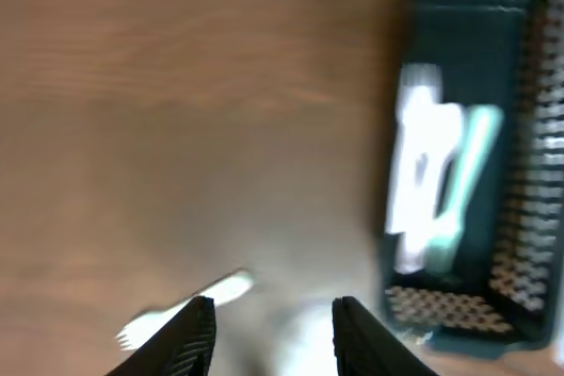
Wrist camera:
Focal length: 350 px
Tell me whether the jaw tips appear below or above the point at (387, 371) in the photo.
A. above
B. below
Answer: A
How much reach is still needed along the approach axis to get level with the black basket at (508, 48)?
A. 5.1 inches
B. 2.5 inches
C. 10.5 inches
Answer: C
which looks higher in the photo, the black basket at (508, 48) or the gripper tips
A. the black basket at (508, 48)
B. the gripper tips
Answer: A
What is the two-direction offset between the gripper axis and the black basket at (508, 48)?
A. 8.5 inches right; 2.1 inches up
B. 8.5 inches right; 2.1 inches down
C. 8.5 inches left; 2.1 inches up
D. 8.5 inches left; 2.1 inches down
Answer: A
